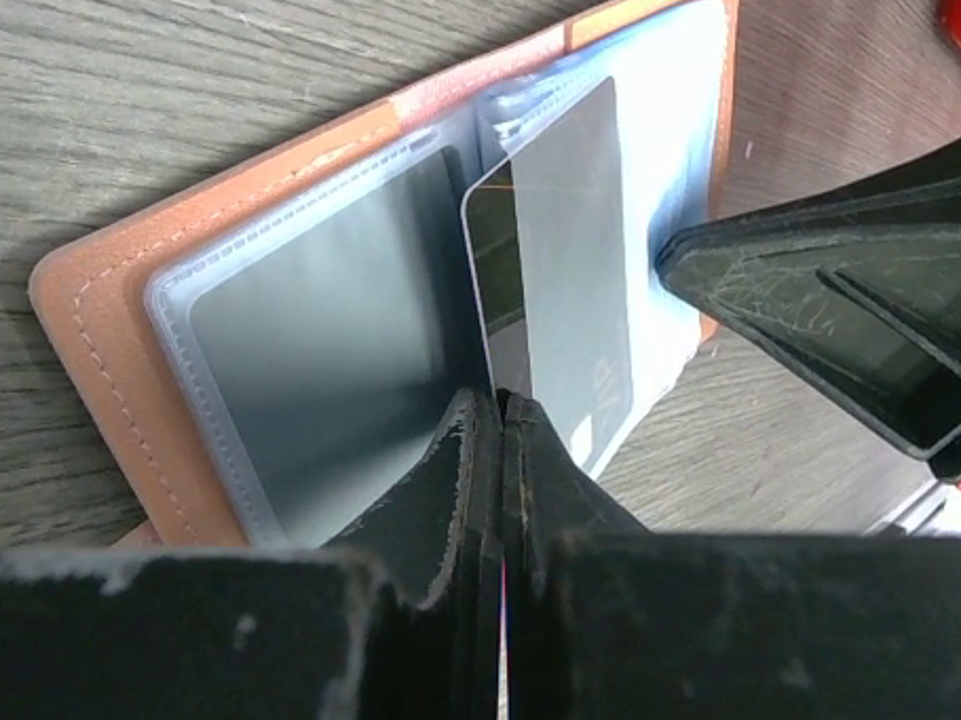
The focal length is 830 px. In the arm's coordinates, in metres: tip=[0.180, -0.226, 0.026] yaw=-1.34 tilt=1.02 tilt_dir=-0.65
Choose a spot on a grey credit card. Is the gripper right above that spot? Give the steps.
Grey credit card: pixel (567, 258)
Where the gripper would land: (437, 395)
Error right in the picture ~ 0.021 m
Error up in the picture ~ 0.025 m
Picture right, in the arm's axes = (cos(yaw), sin(yaw)) = (cos(-1.34), sin(-1.34)) = (0.229, -0.973)
Picture up, in the arm's axes = (-sin(yaw), cos(yaw)) = (0.973, 0.229)
Move = error right * picture right + error up * picture up = 0.021 * (0.229, -0.973) + 0.025 * (0.973, 0.229) = (0.029, -0.015) m
Goal = tip + move = (0.180, -0.226) + (0.029, -0.015) = (0.209, -0.241) m
Length of the move = sqrt(0.029**2 + (-0.015)**2) = 0.033 m
Lined up (within 0.02 m)? 0.033 >= 0.02, so no
